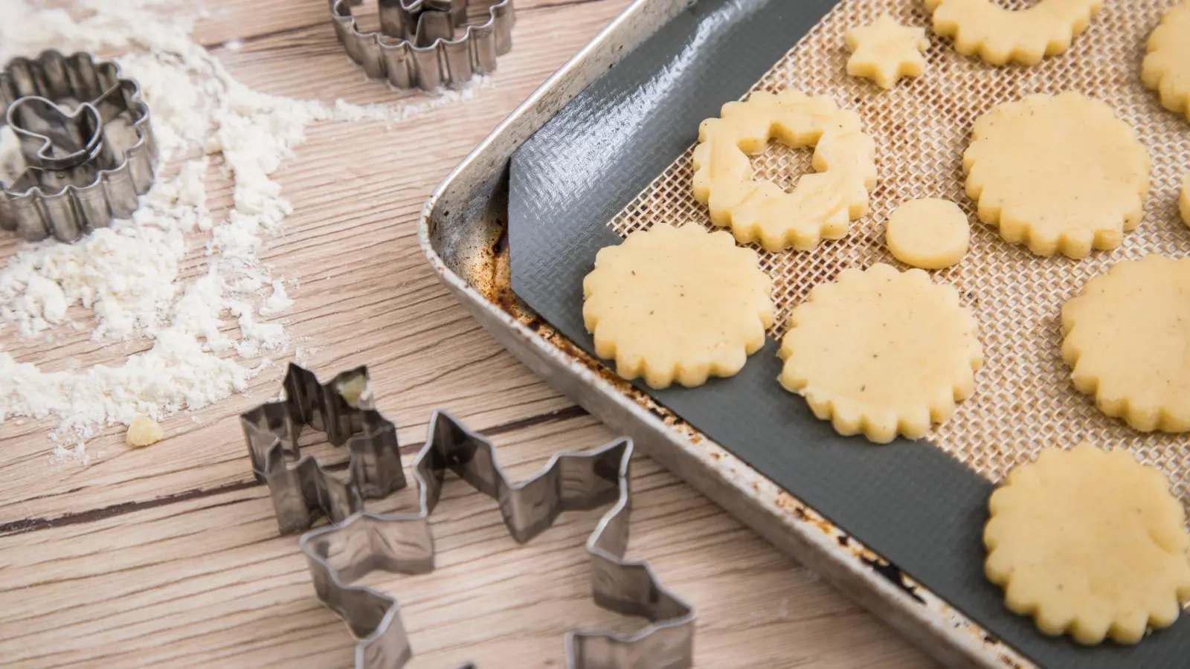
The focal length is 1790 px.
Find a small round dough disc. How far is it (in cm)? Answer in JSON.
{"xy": [676, 305], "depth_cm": 45.8}
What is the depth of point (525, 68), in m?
0.536
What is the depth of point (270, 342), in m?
0.478
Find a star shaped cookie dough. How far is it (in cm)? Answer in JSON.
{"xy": [886, 51], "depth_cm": 50.3}
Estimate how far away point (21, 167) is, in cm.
51.2
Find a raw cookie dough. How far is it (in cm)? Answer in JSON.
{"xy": [880, 352], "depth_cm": 45.2}
